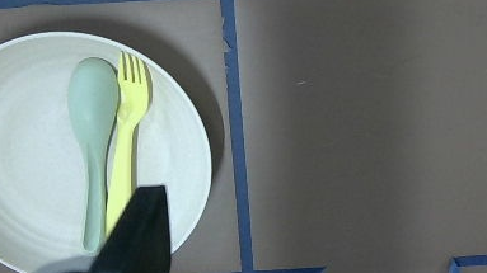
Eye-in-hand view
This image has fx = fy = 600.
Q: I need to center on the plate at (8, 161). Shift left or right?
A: Left
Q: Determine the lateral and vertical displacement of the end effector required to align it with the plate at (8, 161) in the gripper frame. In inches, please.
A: 9.6 inches to the left, 4.0 inches down
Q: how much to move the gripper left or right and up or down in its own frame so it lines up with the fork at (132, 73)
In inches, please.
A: 5.5 inches to the left, 1.1 inches down
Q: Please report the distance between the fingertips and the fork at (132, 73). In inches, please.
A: 11.8 inches
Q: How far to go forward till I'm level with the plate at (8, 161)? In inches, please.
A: 10.8 inches
